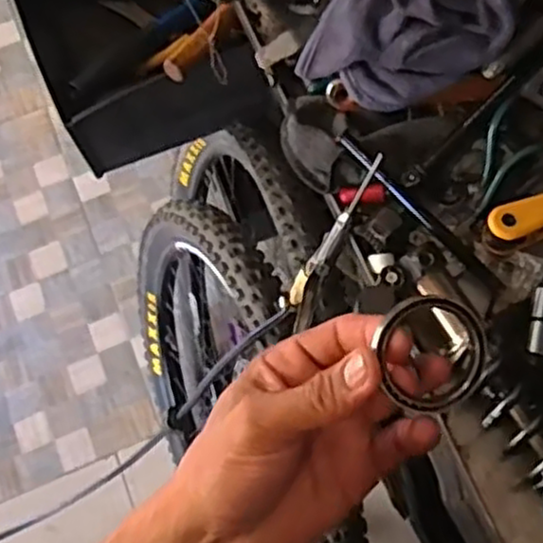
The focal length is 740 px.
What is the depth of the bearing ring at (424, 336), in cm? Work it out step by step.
Edges: (427, 294), (427, 415)
Actual size ≈ 5.3 cm
Size in the image = 415 - 294 = 121 px
Distance = focal length * actual size / size in the image = 740 * 5.3 / 121 = 32.4 cm
